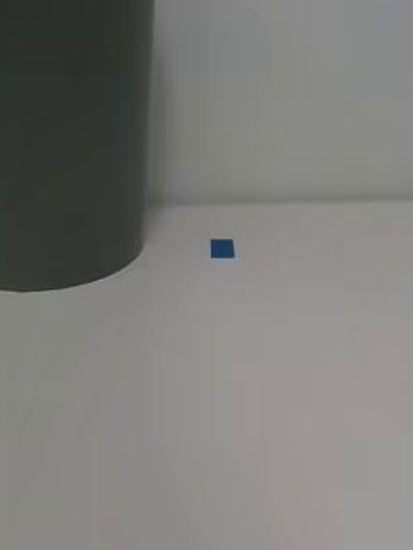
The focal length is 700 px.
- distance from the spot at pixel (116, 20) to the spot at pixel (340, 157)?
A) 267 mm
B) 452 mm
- A
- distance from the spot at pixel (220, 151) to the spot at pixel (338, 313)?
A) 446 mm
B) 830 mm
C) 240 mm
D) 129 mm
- C
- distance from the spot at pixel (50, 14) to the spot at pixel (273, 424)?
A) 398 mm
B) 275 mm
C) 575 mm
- B
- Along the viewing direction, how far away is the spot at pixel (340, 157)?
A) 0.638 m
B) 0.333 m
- A
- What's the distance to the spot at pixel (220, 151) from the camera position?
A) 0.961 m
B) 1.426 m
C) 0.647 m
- C
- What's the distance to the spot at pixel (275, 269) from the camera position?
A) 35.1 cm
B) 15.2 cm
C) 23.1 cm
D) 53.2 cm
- D
